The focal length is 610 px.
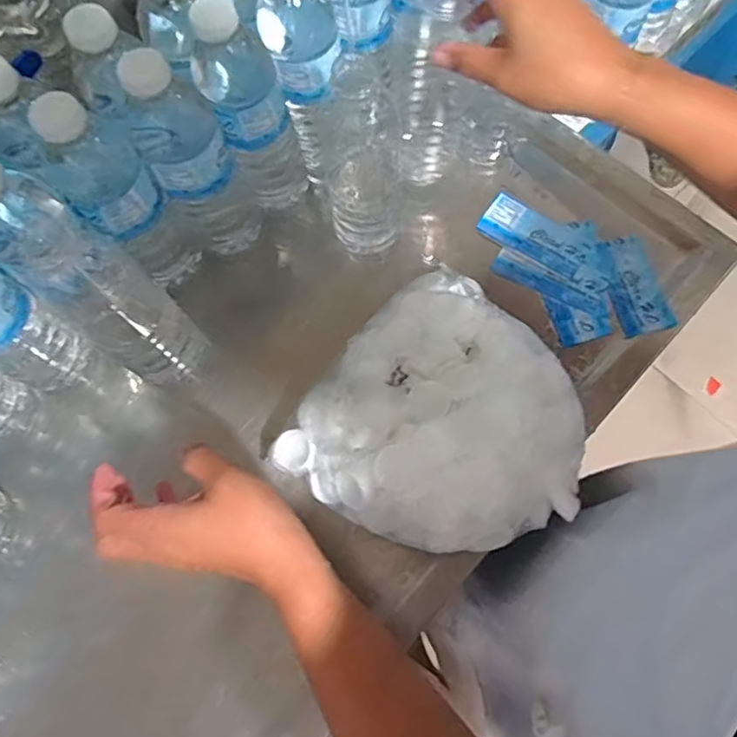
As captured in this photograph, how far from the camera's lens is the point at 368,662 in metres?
0.362

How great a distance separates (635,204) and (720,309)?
93.6 cm

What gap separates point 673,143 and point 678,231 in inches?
8.68

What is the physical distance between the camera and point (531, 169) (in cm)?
57.9

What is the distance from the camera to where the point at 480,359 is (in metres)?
0.468

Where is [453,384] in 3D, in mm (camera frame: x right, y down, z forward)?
(67, 12, 472)

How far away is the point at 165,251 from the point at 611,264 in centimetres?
40.1

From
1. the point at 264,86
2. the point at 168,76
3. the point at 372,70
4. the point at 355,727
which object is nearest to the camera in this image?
the point at 355,727

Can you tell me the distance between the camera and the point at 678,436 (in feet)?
4.597

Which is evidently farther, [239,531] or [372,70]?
[372,70]

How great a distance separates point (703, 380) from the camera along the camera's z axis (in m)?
1.377

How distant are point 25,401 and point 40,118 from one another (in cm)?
25.8

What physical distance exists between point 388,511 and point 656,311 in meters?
0.297

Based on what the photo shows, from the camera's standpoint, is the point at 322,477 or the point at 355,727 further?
the point at 322,477

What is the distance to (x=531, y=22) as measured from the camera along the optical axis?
342 mm

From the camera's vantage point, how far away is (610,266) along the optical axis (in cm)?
54.5

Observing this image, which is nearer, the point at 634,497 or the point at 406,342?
the point at 634,497

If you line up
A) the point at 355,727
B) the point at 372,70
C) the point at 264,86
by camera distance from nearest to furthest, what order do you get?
the point at 355,727
the point at 264,86
the point at 372,70

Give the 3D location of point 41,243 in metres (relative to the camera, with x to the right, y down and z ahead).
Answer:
(-0.229, -0.088, 0.440)

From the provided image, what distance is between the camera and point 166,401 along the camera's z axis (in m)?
0.551

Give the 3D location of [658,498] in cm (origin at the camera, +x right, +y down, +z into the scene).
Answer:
(17.7, 7.9, 36.7)

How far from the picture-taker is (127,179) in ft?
1.458

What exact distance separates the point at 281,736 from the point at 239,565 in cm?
16.9
